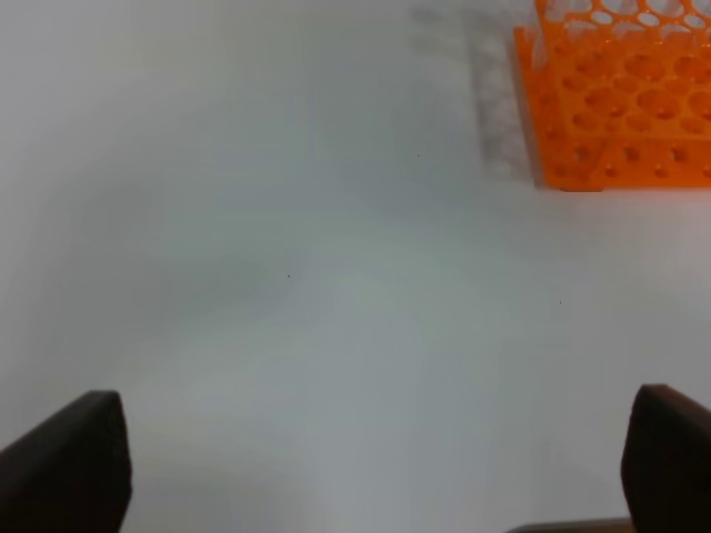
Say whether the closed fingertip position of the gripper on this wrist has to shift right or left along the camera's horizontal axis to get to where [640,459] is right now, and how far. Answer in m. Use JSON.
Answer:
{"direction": "right", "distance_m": 0.042}

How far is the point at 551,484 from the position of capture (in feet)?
1.157

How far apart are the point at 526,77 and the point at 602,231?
0.141m

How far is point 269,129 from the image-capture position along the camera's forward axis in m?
0.471

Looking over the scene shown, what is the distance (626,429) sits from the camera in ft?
0.372

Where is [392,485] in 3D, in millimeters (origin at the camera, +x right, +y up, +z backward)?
(16, -110, -343)

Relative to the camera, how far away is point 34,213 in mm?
414

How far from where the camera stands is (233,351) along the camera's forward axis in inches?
14.75

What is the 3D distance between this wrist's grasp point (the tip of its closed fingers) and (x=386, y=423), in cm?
24.3

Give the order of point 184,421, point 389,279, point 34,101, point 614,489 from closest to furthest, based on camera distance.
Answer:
point 614,489 → point 184,421 → point 389,279 → point 34,101

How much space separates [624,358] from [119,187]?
327mm

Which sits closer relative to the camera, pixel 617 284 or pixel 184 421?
pixel 184 421

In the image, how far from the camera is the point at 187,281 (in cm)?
39.7

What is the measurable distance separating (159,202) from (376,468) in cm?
21.3

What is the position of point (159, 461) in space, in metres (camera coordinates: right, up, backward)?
(-0.030, -0.029, -0.101)

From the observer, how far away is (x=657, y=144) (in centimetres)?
43.6

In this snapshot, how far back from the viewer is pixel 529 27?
52.7 cm

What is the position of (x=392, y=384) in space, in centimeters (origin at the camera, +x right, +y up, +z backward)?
(1.8, -6.4, -37.4)

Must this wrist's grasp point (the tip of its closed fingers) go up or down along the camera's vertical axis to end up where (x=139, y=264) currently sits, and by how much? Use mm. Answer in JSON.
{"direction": "up", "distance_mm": 33}

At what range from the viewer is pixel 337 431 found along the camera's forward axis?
0.356 m

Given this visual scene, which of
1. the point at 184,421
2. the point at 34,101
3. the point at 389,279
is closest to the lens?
the point at 184,421

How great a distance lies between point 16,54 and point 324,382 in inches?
13.28

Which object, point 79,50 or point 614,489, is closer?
point 614,489

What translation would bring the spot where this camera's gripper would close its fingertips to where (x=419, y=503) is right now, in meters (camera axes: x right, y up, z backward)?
(0.026, -0.087, -0.216)

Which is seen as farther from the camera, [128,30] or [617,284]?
[128,30]

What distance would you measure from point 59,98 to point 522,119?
12.93 inches

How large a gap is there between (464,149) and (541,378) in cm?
17.6
